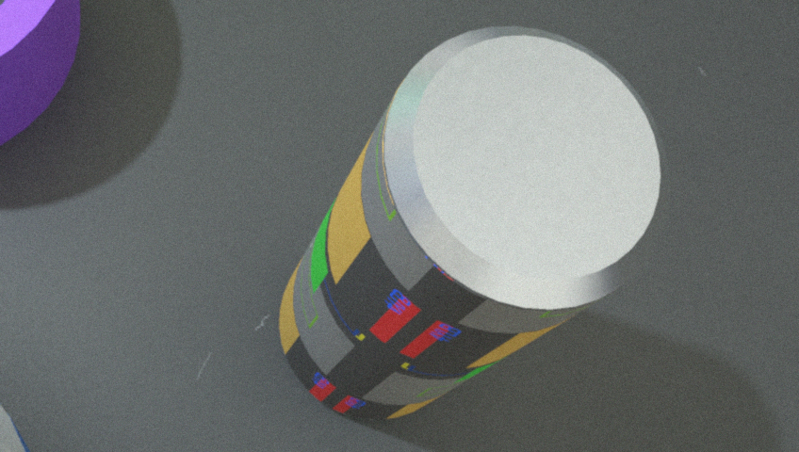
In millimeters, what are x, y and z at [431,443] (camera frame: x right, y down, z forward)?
(9, 61, 304)

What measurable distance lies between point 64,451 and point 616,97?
171 mm

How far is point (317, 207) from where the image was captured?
0.317m

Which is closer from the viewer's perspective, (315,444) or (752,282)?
(315,444)

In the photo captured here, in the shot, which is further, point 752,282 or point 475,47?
point 752,282

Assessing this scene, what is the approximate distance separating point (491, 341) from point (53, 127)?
16.0 centimetres

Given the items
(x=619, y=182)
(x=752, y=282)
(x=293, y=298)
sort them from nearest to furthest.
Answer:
(x=619, y=182) → (x=293, y=298) → (x=752, y=282)

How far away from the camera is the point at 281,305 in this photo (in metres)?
0.299

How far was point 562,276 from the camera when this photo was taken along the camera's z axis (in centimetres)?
18.0

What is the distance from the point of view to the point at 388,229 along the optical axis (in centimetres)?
18.8

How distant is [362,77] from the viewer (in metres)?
0.334

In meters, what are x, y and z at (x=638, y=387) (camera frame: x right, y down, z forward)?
(0.071, 0.048, 0.324)

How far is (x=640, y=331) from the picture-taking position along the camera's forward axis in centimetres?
33.0

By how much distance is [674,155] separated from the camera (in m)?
0.353

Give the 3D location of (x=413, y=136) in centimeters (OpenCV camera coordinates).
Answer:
(0.2, -1.5, 18.2)

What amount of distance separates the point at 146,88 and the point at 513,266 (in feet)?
0.563

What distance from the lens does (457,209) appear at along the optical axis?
17.9 cm

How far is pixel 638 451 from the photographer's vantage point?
1.043 ft

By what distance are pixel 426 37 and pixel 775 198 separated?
126mm

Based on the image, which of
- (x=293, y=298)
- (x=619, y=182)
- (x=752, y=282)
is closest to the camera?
(x=619, y=182)

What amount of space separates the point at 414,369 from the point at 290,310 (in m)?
0.056

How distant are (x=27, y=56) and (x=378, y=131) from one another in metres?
0.121

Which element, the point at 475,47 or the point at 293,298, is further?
the point at 293,298
